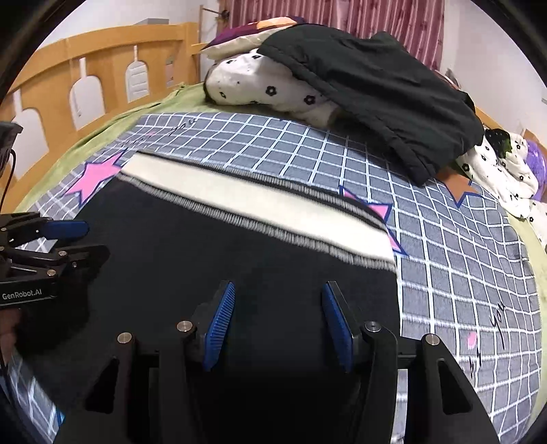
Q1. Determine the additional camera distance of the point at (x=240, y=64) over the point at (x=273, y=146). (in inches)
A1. It's 2.3 inches farther away.

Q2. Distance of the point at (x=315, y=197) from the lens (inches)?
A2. Looks like 6.1 inches.

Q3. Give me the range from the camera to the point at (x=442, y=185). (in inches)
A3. Its depth is about 13.2 inches.

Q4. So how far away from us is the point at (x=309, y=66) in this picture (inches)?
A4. Estimated at 12.3 inches.

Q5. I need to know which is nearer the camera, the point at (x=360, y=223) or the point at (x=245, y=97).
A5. It's the point at (x=360, y=223).

